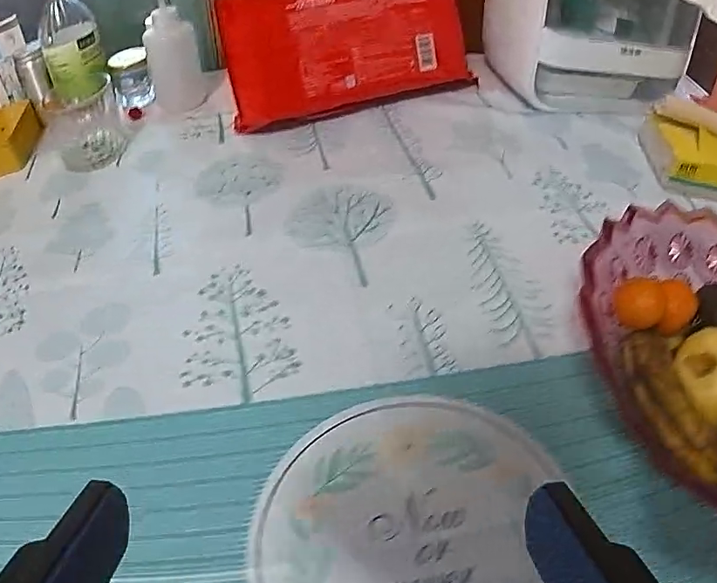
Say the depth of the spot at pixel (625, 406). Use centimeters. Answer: 27.1 centimeters.
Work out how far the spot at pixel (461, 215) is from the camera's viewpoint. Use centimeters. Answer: 47.3 centimeters.
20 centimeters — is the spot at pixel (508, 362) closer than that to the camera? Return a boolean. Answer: False
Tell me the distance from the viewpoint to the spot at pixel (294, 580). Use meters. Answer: 0.270 meters.
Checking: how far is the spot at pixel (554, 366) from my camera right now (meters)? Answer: 0.369 meters.
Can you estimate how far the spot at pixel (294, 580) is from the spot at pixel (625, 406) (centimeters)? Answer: 21.2 centimeters.
